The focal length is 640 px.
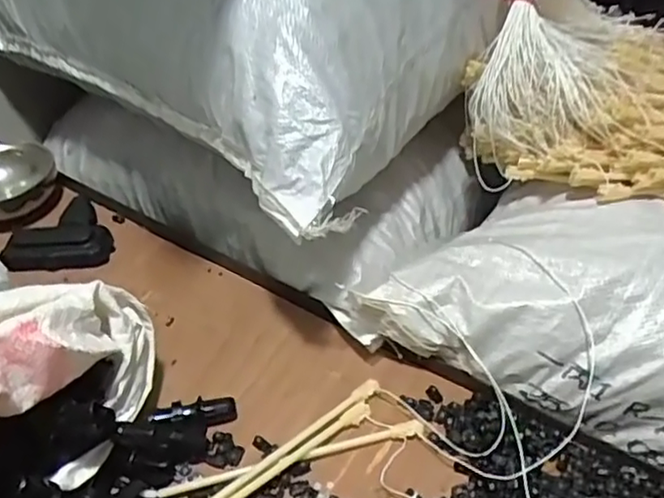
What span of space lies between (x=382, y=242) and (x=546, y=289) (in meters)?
0.160

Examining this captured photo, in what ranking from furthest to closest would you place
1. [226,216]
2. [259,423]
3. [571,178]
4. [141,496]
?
[226,216]
[571,178]
[259,423]
[141,496]

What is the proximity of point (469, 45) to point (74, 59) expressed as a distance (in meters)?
0.389

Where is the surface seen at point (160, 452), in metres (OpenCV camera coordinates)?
(-0.126, 0.149, 0.470)

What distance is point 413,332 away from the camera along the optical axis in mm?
514

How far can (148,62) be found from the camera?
0.553m

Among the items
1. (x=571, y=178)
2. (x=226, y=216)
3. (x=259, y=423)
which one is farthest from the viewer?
(x=226, y=216)

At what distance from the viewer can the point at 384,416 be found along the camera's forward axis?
0.507m

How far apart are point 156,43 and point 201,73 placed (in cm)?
6.3

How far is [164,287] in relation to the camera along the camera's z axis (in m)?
0.624

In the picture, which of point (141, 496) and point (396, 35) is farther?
point (396, 35)

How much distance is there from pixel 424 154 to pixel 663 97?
0.242 meters

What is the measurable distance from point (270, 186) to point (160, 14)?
0.171m

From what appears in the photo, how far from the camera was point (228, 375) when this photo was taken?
0.543m

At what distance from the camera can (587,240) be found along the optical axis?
0.524 m

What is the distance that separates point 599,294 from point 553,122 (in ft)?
0.548

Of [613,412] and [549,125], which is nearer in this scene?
[613,412]

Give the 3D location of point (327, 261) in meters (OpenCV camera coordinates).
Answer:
(-0.005, 0.012, 0.590)

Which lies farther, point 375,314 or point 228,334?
point 228,334

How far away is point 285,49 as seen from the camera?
459 mm

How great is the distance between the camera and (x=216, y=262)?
2.125 ft

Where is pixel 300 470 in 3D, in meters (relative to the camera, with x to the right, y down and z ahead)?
(-0.023, 0.164, 0.474)

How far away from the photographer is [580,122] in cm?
57.1
